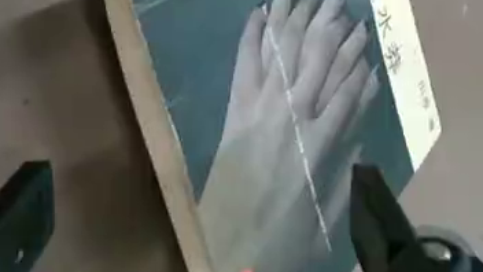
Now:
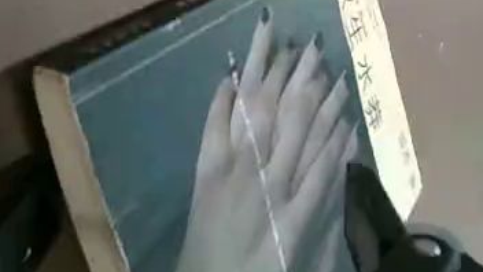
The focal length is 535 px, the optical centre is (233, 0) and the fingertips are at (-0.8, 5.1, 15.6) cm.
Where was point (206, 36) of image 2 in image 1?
out of view
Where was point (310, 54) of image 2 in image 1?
out of view
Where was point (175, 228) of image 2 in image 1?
[216, 122]
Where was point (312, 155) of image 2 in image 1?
[334, 85]
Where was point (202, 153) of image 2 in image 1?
[237, 66]
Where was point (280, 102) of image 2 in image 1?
[305, 35]
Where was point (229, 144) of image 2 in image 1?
[260, 64]
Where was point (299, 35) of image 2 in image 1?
out of view
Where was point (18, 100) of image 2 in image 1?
[90, 19]
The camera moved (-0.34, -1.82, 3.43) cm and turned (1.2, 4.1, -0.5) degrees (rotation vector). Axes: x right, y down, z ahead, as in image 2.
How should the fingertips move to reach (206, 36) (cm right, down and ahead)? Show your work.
Same point in image 1: out of view, so can't triangulate
Depth by eye ≈ 17.0 cm
Right of the camera = (x - centre x) × depth / focal length = (206 - 233) × 17.0 / 535 = -0.9 cm
Down from the camera = (y - centre y) × depth / focal length = (36 - 0) × 17.0 / 535 = 1.1 cm
From the fingertips = (right, down, depth) - fingertips = (-0.9, 1.1, 17.0) - (-0.8, 5.1, 15.6) = (-0.1, -4.0, 1.4) cm
Between the fingers? no
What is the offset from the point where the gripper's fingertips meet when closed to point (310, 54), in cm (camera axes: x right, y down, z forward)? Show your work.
Same point in image 1: out of view, so can't triangulate
Depth by eye ≈ 22.9 cm
Right of the camera = (x - centre x) × depth / focal length = (310 - 233) × 22.9 / 535 = 3.3 cm
Down from the camera = (y - centre y) × depth / focal length = (54 - 0) × 22.9 / 535 = 2.3 cm
From the fingertips = (right, down, depth) - fingertips = (3.3, 2.3, 22.9) - (-0.8, 5.1, 15.6) = (4.1, -2.8, 7.3) cm
Between the fingers? no
